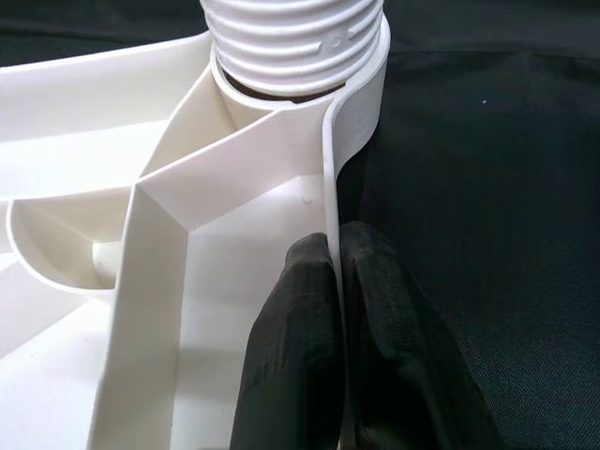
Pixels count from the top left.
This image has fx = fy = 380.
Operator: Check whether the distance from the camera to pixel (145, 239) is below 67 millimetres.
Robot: No.
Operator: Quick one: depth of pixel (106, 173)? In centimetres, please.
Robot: ~18.2 centimetres.
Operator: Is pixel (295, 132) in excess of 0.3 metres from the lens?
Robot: No.
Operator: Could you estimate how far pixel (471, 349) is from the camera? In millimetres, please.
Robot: ~117 millimetres.
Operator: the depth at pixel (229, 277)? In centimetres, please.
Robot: ~14.0 centimetres.
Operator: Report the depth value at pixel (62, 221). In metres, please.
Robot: ~0.146 metres.
